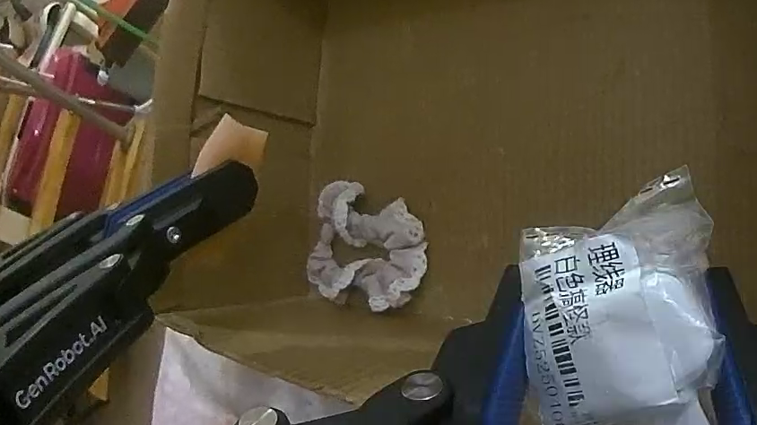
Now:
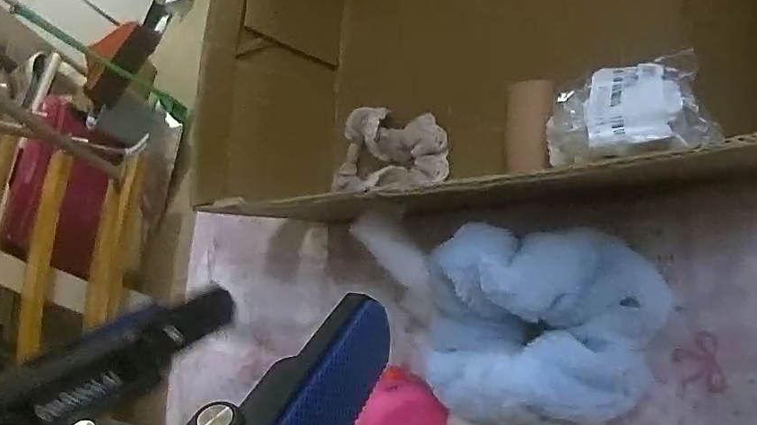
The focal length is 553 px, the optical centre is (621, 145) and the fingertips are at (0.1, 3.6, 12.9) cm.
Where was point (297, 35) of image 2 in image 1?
[261, 94]
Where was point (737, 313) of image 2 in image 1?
out of view
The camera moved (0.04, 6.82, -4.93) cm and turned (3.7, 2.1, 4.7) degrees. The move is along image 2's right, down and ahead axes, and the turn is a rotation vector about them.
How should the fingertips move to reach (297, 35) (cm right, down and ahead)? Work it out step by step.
Match in image 1: (261, 94)
Lens distortion: too large to triangulate
Depth ≈ 27.9 cm
Right of the camera ≈ -19.0 cm
Down from the camera ≈ -6.4 cm
Offset = (right, down, depth) − fingertips = (-19.0, -6.4, 27.9) − (0.1, 3.6, 12.9) = (-19.1, -10.0, 15.0) cm
Between the fingers? no
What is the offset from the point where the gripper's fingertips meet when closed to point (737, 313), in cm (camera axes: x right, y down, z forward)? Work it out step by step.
Match in image 1: out of view, so can't triangulate
Depth ≈ 19.2 cm
Right of the camera ≈ 4.2 cm
Down from the camera ≈ 6.1 cm
Offset = (right, down, depth) − fingertips = (4.2, 6.1, 19.2) − (0.1, 3.6, 12.9) = (4.1, 2.5, 6.3) cm
Between the fingers? no
